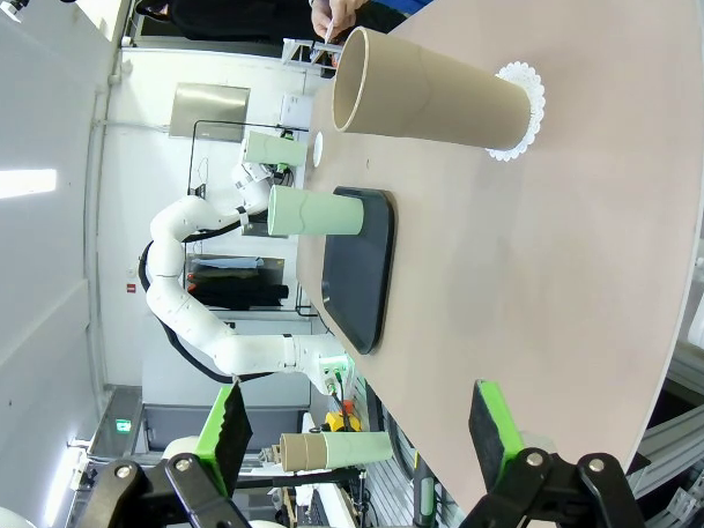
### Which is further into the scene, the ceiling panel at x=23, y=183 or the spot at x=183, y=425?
The spot at x=183, y=425 sits farther back.

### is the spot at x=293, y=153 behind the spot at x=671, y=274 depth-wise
yes

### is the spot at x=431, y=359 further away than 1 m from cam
no

